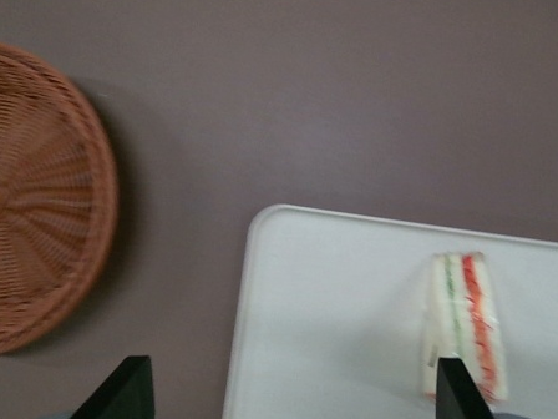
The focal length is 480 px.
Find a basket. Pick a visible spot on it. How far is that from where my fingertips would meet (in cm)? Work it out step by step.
Where the fingertips would meet: pixel (298, 363), depth ≈ 16.3 cm
Basket: pixel (25, 183), depth ≈ 48.0 cm
Forward = object depth - fingertip depth = 48.0 - 16.3 = 31.7 cm
Right of the fingertips ≈ -29.7 cm
Down from the fingertips ≈ -7.7 cm
Total distance = √(forward² + right² + down²) = √(31.7² + (-29.7)² + (-7.7)²) = 44.1 cm
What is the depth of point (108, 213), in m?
0.43
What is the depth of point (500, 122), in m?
0.48
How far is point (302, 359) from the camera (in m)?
0.48
